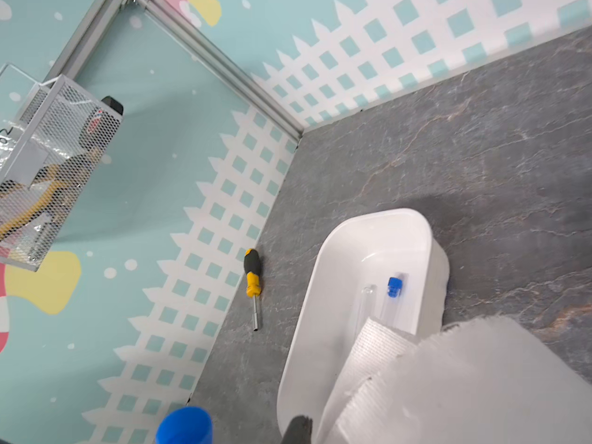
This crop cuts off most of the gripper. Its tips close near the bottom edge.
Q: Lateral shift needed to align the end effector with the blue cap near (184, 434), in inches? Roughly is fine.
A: 2in left
